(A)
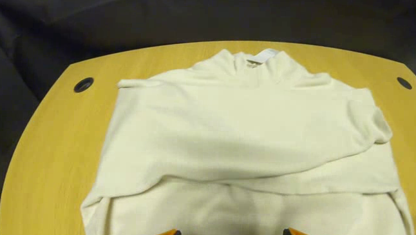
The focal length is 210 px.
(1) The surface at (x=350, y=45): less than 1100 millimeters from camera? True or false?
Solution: True
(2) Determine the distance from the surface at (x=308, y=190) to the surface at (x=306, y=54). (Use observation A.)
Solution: Straight line: 367 millimeters.
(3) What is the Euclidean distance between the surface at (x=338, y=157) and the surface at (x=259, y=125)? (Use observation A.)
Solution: About 118 millimeters.
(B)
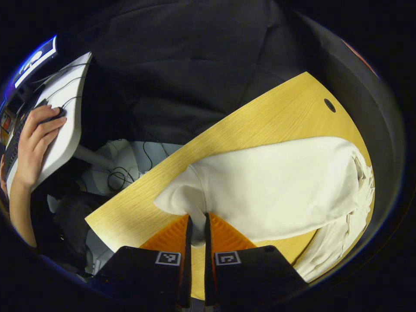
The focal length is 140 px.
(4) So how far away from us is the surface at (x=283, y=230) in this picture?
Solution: Depth: 150 millimeters.
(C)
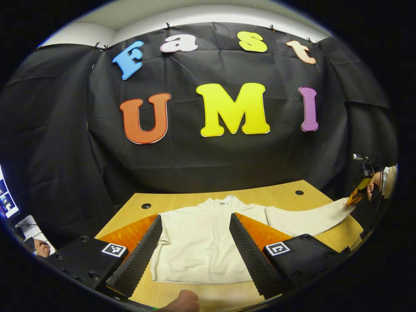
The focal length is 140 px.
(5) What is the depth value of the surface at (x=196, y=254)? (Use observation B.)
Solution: 132 millimeters.
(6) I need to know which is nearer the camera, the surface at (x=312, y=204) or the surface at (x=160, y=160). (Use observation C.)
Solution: It's the surface at (x=312, y=204).
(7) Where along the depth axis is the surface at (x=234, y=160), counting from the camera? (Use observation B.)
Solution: I'd say 174 millimeters.
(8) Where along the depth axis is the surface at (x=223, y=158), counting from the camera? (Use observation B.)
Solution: Estimated at 172 millimeters.
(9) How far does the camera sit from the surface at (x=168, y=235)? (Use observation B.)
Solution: Looks like 91 millimeters.
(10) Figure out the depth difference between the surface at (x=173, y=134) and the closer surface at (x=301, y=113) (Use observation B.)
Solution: 715 millimeters.
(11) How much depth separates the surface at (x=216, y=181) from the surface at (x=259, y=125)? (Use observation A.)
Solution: The gap is 53 millimeters.
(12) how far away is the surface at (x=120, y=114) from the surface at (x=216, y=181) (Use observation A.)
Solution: My estimate is 196 millimeters.
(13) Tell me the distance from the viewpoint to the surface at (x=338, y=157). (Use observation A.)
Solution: I'd estimate 218 millimeters.
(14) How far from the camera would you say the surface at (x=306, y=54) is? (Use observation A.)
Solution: 424 millimeters from the camera.
